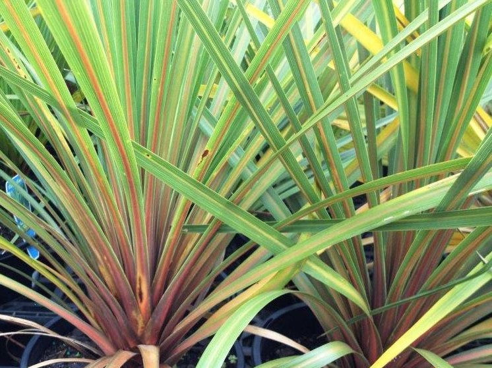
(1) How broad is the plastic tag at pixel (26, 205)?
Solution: ~0.9 inches
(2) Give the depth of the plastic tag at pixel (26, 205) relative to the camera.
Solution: ~35.6 inches
